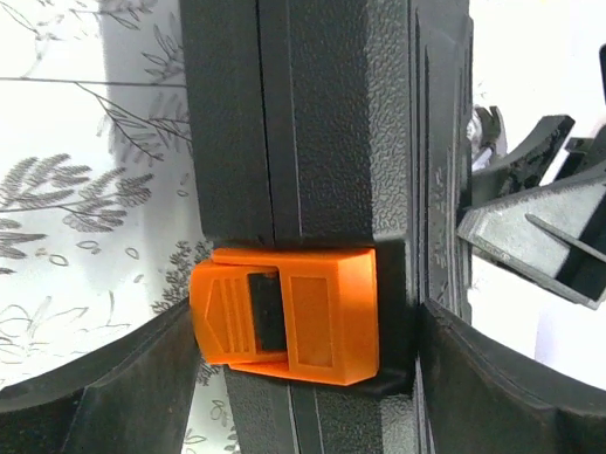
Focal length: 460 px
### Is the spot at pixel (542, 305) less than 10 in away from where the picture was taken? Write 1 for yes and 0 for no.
0

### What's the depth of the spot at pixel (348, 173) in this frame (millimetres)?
124 mm

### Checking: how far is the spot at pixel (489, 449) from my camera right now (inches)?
3 in

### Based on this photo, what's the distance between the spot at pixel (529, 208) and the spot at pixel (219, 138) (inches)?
6 in

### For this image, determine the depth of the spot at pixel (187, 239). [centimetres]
18 cm

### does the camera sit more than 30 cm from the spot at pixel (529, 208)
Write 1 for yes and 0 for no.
0

